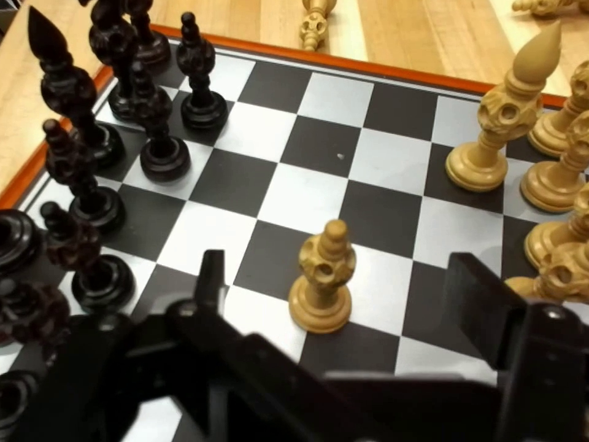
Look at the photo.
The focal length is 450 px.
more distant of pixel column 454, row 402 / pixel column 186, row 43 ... Pixel column 186, row 43
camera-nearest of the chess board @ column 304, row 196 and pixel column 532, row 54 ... Pixel column 532, row 54
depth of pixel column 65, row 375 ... 8.7 cm
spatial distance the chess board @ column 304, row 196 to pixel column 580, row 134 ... 12.6 cm
